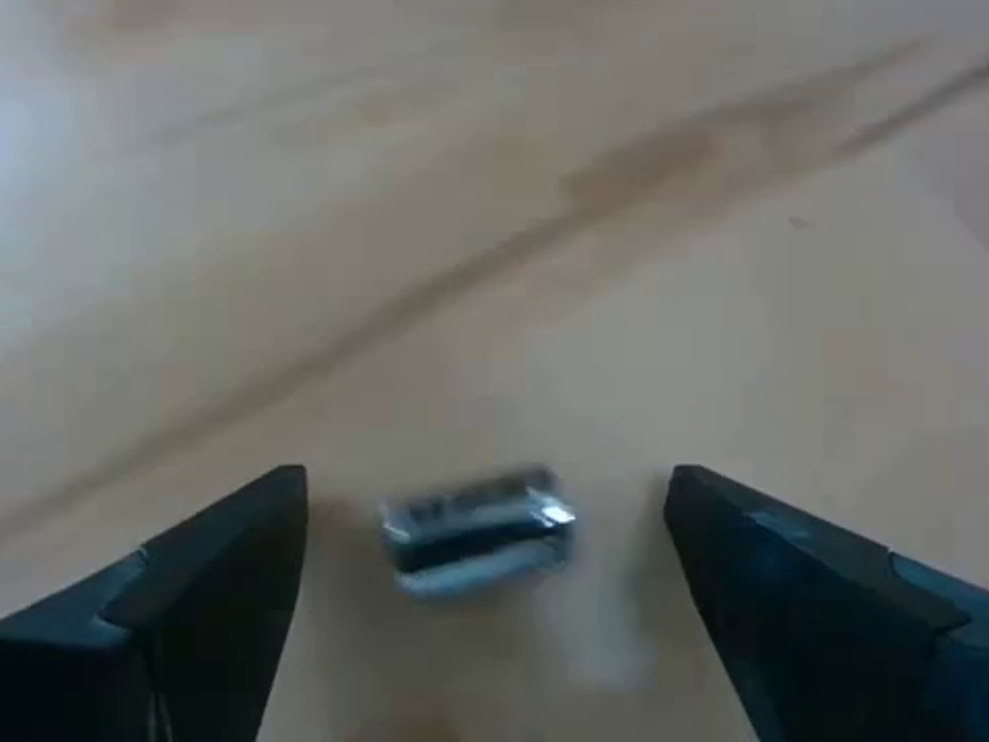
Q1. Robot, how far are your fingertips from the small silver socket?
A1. 0.9 cm.

